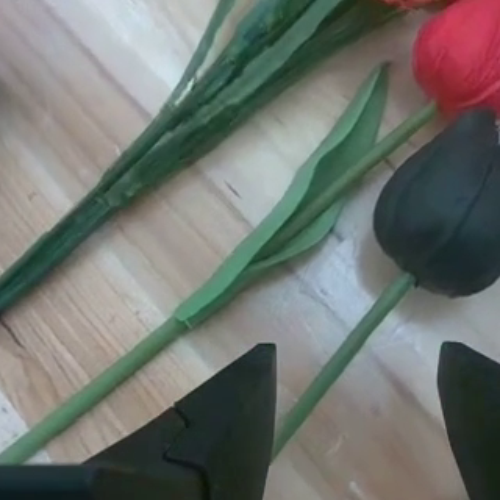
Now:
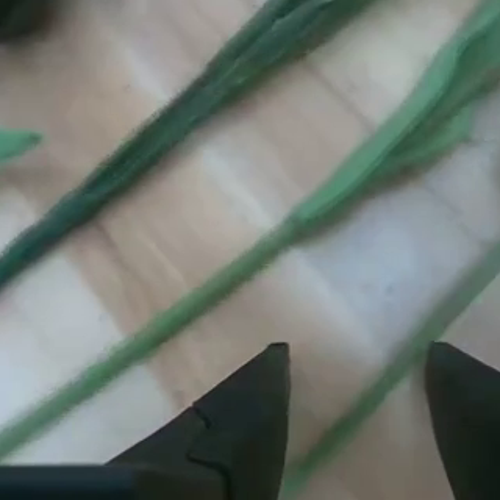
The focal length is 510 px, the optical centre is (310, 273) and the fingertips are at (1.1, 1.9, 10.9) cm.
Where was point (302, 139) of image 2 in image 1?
[189, 239]
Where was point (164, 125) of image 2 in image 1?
[64, 233]
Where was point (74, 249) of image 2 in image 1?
out of view
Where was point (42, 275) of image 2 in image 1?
out of view
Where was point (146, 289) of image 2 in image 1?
[48, 382]
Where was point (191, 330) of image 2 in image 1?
[90, 417]
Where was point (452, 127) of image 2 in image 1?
[312, 231]
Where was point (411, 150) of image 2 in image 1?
[278, 254]
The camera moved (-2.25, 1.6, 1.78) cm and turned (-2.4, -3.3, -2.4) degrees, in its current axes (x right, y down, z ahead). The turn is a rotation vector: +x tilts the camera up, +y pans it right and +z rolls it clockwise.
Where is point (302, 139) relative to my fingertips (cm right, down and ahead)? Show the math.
Match in image 1: (189, 239)
Lens distortion: small
Corrected for the turn = (189, 239) rotated by (2.4, 3.3, 2.4) degrees = (221, 214)
Parallax in x = 221 - 302 = -81 px
Pixels from centre = 221 - 310 = -89 px
Depth = (focal length · move right - pixels from centre · move ahead) / parallax = (510 · (-2.25) - (-89) · 1.78) / (-81) = (-1147.5 - (-158.42)) / (-81) = -989.08 / (-81) = 12.2 cm
Right of the camera = (x - centre x) · depth / focal length = (302 - 310) · 12.2 / 510 = -0.2 cm
Down from the camera = (y - centre y) · depth / focal length = (139 - 273) · 12.2 / 510 = -3.2 cm
From the fingertips = (right, down, depth) - fingertips = (-0.2, -3.2, 12.2) - (1.1, 1.9, 10.9) = (-1.3, -5.1, 1.3) cm
If I closed now, would that point be between the fingertips? no
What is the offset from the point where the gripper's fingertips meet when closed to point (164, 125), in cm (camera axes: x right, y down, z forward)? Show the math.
Match in image 1: (64, 233)
Lens distortion: small
Corrected for the turn = (64, 233) rotated by (2.4, 3.3, 2.4) degrees = (101, 203)
Parallax in y = 203 - 125 = 78 px
Pixels from centre = 203 - 273 = -70 px
Depth = (focal length · move down - pixels from centre · move ahead) / parallax = (510 · 1.6 - (-70) · 1.78) / 78 = (816 - (-124.6)) / 78 = 940.6 / 78 = 12.1 cm
Right of the camera = (x - centre x) · depth / focal length = (164 - 310) · 12.1 / 510 = -3.5 cm
Down from the camera = (y - centre y) · depth / focal length = (125 - 273) · 12.1 / 510 = -3.5 cm
From the fingertips = (right, down, depth) - fingertips = (-3.5, -3.5, 12.1) - (1.1, 1.9, 10.9) = (-4.6, -5.4, 1.2) cm
If I closed now, would that point be between the fingertips? no
